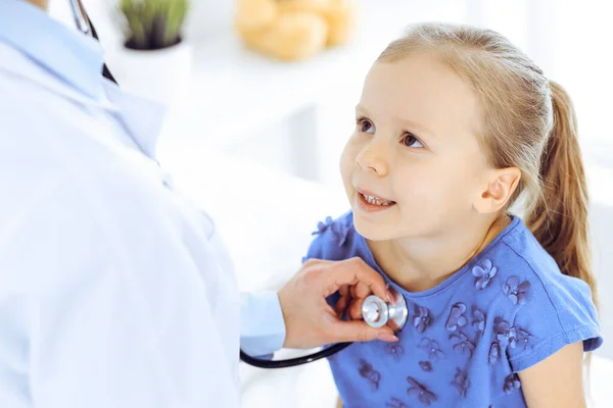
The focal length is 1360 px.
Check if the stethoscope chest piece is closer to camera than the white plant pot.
yes

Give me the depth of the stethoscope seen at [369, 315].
approximately 1.20 metres

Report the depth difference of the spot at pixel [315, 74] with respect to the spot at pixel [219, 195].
approximately 0.45 metres

